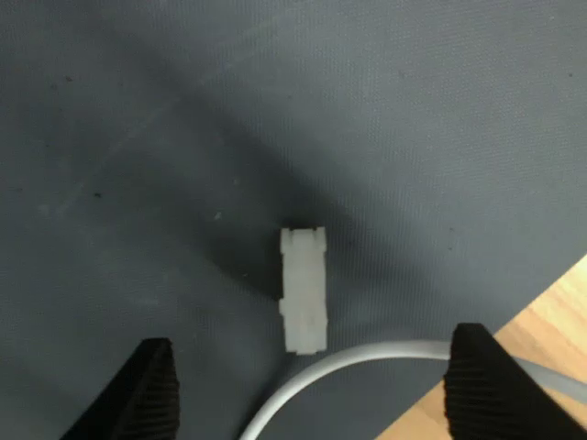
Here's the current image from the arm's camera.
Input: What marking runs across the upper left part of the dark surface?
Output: A faint, pale scratch-like line
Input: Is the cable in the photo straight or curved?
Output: The cable is curved.
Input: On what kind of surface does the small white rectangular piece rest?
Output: It rests on a dark grey, mat-like surface.
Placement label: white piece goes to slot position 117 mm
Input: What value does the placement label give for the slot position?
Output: 117 mm
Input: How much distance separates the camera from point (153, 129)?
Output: 5.7 inches
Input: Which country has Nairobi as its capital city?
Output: Nairobi is the capital city of Kenya.
